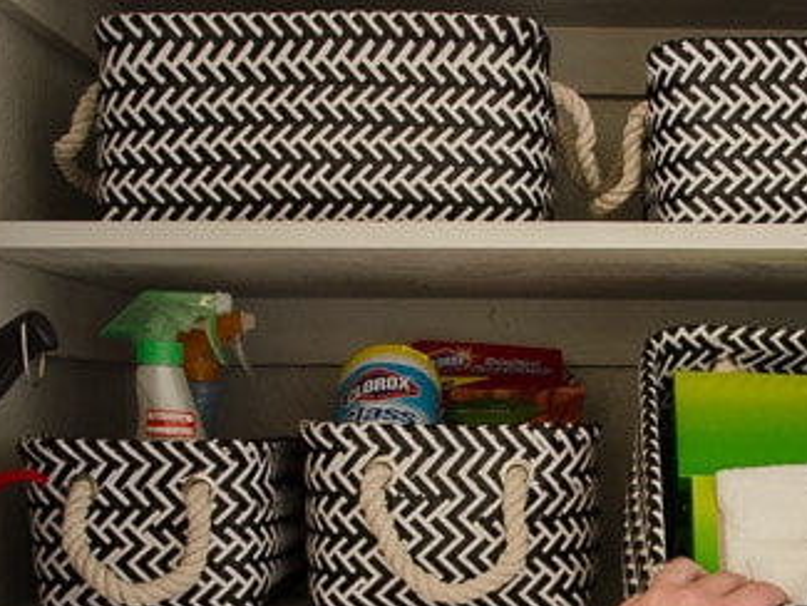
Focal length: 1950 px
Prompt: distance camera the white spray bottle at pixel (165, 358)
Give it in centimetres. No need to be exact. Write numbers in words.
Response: One hundred fifty-three centimetres.

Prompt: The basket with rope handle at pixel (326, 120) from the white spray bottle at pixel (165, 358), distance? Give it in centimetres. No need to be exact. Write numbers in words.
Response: Twenty-three centimetres.

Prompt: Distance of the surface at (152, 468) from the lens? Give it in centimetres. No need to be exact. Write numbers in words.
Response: One hundred forty-six centimetres.

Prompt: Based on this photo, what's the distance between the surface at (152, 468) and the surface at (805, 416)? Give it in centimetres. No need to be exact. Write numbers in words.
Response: Forty-nine centimetres.

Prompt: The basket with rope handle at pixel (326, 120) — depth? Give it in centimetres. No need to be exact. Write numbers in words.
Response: One hundred forty-seven centimetres.

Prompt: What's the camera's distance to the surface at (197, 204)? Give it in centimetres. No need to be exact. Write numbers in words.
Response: One hundred forty-eight centimetres.

